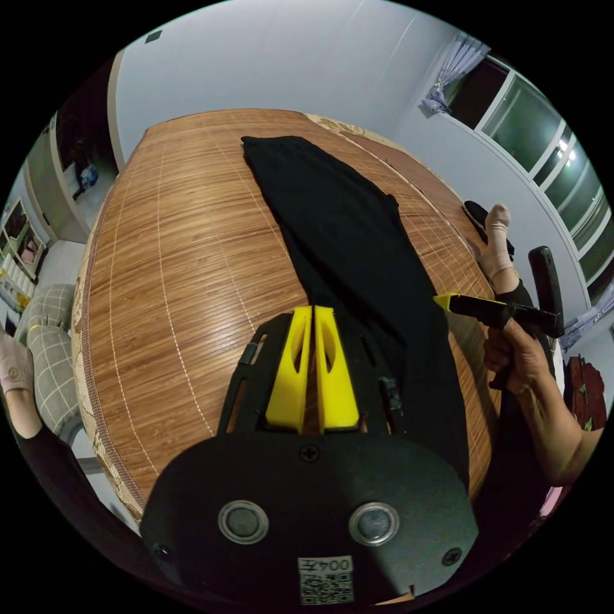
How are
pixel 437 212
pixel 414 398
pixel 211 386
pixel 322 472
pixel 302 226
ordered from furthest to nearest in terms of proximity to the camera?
pixel 437 212 → pixel 302 226 → pixel 414 398 → pixel 211 386 → pixel 322 472

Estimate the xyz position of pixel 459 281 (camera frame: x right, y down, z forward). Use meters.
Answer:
(0.378, -0.080, 0.359)

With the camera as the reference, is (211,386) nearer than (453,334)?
Yes

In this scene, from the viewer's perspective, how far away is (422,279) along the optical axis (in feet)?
0.972

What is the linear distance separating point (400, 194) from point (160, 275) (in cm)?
63.9

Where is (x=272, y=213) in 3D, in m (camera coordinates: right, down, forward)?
(-0.060, -0.161, 0.265)

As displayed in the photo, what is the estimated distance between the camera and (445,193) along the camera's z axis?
0.757 m

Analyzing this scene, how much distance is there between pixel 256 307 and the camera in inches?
7.80

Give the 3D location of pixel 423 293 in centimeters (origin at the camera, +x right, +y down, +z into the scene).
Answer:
(20.2, -3.5, 28.1)

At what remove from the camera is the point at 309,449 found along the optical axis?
48 millimetres

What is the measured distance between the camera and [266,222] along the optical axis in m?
0.253

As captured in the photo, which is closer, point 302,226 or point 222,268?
point 222,268

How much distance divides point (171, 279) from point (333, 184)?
0.359 metres

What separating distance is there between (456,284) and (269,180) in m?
0.477

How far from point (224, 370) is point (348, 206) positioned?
342 millimetres

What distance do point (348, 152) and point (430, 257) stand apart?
526mm

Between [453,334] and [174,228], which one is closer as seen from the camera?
[174,228]

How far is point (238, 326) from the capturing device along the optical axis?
0.603 feet

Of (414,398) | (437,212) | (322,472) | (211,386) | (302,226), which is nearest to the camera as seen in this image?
(322,472)

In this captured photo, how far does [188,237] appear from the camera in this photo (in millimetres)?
208

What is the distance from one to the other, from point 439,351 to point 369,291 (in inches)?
6.03

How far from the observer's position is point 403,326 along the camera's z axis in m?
0.235

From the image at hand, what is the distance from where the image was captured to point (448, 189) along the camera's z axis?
0.890 meters
